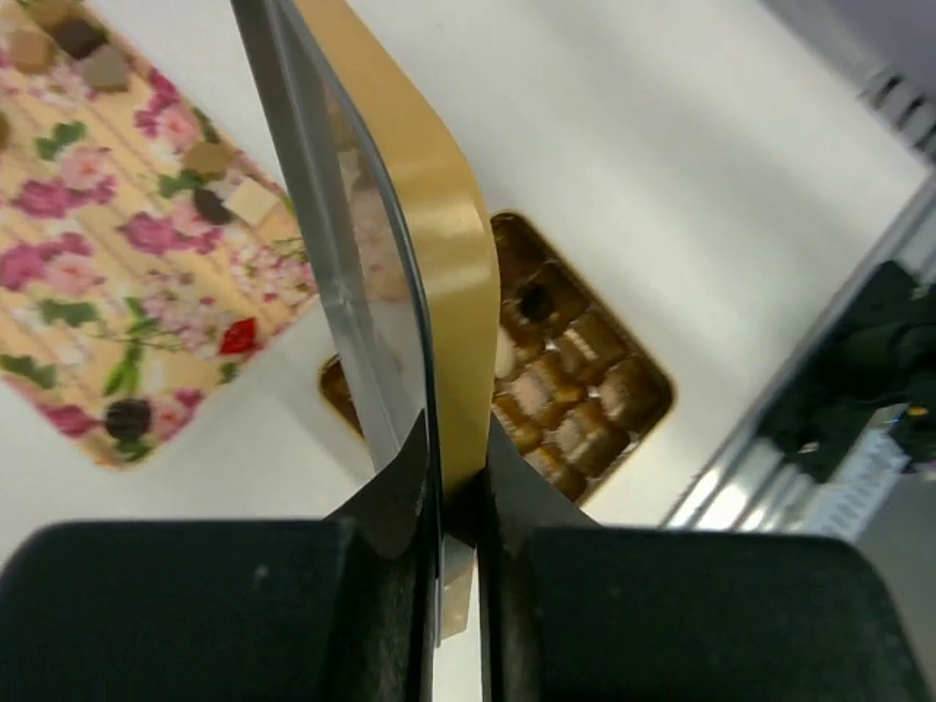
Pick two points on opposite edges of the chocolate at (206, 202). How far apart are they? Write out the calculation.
Physical span ≈ 3.1 cm
Opposite edges: (198, 189), (222, 224)
Span in pixels = √((222 − 198)² + (224 − 189)²) = 42 px
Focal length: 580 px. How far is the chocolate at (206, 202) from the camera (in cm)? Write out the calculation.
Depth = focal length × physical span / span in pixels = 580 × 3.1 / 42 = 42.8 cm
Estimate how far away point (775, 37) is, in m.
0.478
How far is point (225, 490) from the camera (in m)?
0.388
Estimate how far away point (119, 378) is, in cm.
38.7
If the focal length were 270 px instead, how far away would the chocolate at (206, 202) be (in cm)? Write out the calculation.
Depth = focal length × physical span / span in pixels = 270 × 3.1 / 42 = 19.9 cm
